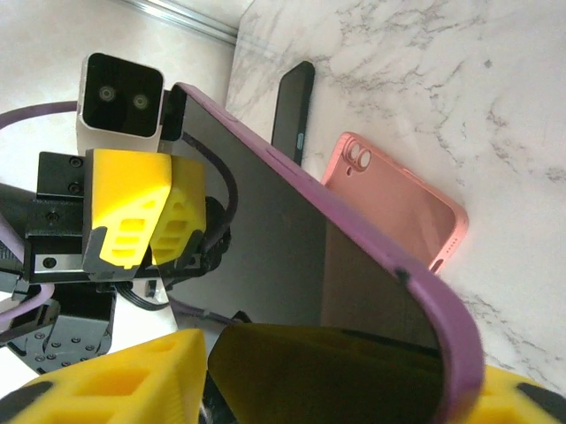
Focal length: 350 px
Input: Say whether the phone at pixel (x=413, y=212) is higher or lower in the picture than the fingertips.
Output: higher
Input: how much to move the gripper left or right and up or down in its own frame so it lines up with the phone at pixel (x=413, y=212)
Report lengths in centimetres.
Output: right 8.9 cm / down 2.7 cm
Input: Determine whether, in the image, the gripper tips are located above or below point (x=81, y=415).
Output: above
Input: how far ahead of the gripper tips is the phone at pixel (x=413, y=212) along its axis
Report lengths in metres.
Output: about 0.151 m
